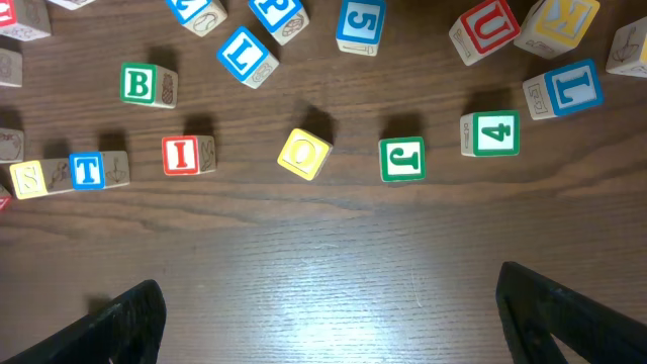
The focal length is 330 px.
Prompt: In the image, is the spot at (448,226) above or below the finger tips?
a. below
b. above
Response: b

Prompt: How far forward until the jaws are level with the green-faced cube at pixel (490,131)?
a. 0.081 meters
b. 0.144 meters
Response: b

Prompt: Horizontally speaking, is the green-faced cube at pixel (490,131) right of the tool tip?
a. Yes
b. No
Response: a

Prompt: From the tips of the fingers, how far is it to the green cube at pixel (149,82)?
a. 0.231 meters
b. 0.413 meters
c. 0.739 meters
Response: a

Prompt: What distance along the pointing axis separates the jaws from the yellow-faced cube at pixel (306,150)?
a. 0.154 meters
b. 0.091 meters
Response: a

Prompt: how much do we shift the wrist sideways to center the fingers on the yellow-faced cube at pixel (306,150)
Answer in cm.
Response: 1.1 centimeters left.

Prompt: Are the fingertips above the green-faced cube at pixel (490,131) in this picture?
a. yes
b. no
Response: b

